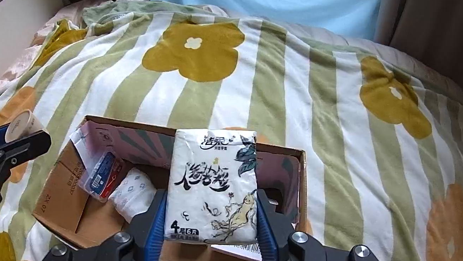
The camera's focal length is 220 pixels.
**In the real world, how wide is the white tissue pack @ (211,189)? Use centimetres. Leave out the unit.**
4.4

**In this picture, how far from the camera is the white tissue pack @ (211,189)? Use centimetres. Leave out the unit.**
10.6

